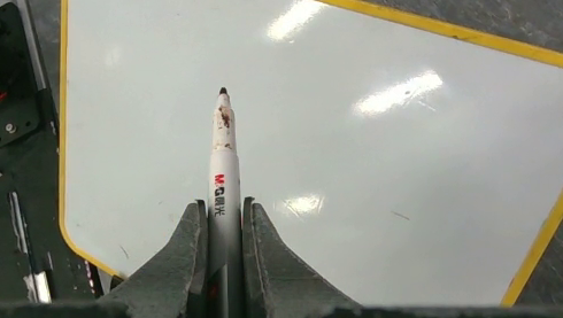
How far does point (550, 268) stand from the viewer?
392mm

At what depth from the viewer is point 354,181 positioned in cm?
29.7

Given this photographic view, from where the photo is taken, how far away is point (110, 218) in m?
0.410

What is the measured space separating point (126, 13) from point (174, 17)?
41mm

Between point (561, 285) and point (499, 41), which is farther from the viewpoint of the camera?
point (561, 285)

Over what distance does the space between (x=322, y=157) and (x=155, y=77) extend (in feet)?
0.427

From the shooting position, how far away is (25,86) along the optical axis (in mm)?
548

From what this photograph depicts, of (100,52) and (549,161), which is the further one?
(100,52)

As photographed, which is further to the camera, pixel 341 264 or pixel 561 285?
pixel 561 285

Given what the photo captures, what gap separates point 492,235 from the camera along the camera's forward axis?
0.272 meters

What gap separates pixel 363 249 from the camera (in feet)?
1.017

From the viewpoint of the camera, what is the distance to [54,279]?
0.473 metres

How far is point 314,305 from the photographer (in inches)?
3.01

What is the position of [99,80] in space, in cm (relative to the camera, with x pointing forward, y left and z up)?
(36.4, 13.8, 5.9)

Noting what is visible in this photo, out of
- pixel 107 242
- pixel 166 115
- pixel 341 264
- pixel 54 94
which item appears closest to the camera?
pixel 341 264

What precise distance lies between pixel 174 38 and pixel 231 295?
251 millimetres

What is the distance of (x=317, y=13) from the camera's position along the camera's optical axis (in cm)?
27.3

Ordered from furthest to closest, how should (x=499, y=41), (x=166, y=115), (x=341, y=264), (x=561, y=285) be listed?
(x=561, y=285), (x=166, y=115), (x=341, y=264), (x=499, y=41)

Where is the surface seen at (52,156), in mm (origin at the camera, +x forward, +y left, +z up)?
(520, 250, 3)

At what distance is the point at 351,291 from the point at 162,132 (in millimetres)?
168

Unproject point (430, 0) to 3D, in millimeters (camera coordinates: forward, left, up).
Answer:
(486, -140, 151)

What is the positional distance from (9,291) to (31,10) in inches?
13.83

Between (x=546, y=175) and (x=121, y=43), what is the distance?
273 mm
